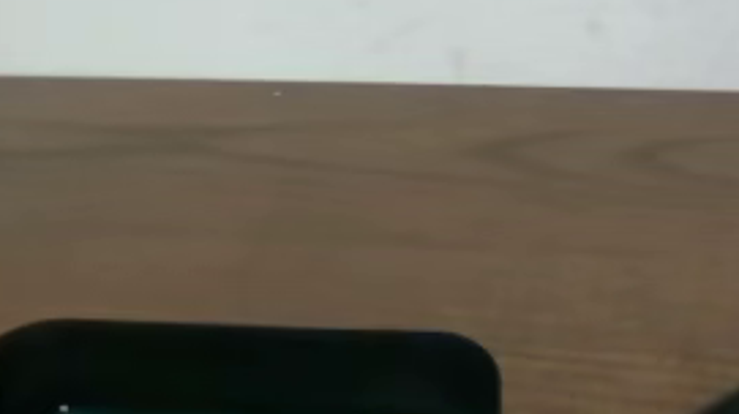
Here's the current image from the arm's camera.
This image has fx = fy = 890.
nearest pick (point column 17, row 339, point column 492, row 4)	point column 17, row 339
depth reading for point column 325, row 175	517 millimetres
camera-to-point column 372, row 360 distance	325 millimetres
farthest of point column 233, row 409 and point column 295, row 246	point column 295, row 246
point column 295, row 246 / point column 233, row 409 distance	125 millimetres
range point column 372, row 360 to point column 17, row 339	131 millimetres
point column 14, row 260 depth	455 millimetres
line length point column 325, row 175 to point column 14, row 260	173 millimetres
